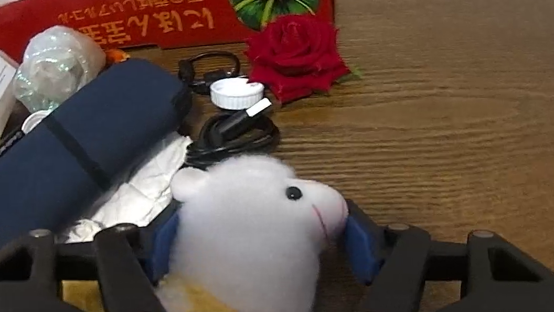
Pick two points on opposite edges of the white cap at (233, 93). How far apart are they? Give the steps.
Real size ≈ 3.1 cm
Edges: (210, 97), (264, 90)
Size in pixels = √((264 − 210)² + (97 − 90)²) = 54 px
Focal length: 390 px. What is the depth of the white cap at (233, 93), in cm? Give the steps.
Depth = focal length × real size / size in pixels = 390 × 3.1 / 54 = 22.4 cm
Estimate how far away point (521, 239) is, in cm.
14.1
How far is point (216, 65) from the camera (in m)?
0.263
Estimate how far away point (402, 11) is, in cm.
28.0
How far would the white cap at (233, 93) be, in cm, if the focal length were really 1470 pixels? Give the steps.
Depth = focal length × real size / size in pixels = 1470 × 3.1 / 54 = 84.4 cm
